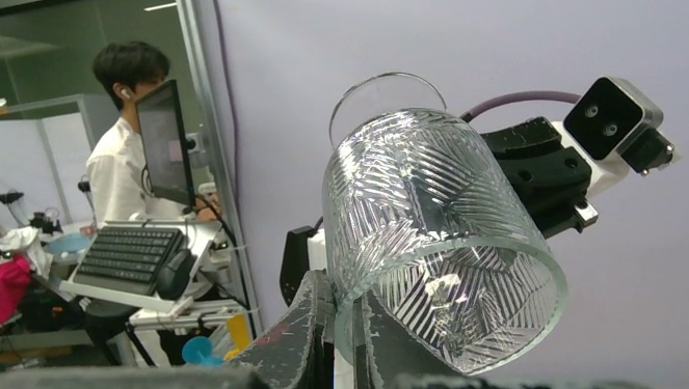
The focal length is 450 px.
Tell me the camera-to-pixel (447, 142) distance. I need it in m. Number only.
0.15
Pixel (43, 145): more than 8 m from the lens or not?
no
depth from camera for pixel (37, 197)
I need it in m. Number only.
3.39
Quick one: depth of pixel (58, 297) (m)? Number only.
2.60
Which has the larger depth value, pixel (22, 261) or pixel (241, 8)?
pixel (22, 261)
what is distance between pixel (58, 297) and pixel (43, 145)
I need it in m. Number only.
1.34
